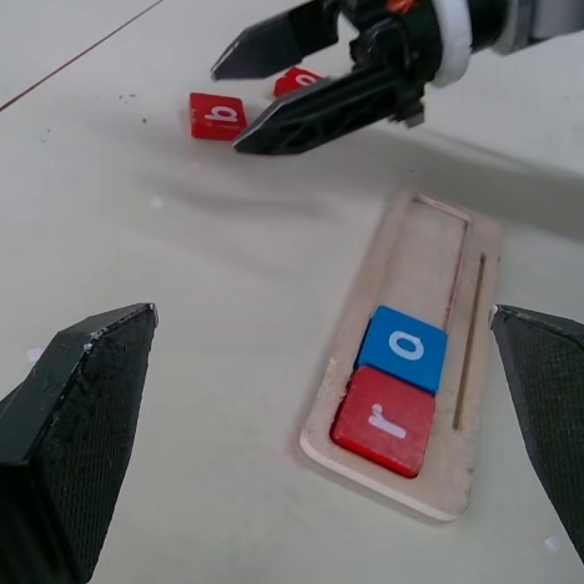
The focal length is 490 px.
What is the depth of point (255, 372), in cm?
18.0
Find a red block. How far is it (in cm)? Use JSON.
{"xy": [383, 422], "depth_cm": 16.8}
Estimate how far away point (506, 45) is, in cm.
23.2
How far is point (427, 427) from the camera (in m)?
0.170
